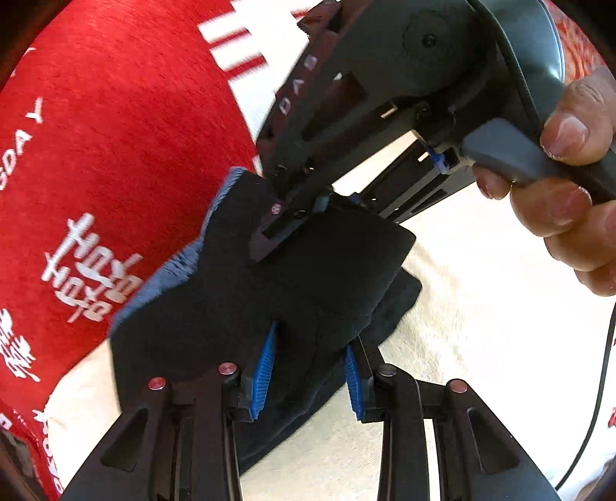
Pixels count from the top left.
From this vantage point, how far off is the surface at (375, 294)? (in millimetres) Close to 104 millimetres.
Between the surface at (143, 252) and the surface at (208, 399), which is nearer the lens? Should be the surface at (208, 399).
Need to know the nearer one: the surface at (292, 269) or the surface at (186, 189). The surface at (292, 269) is in front.
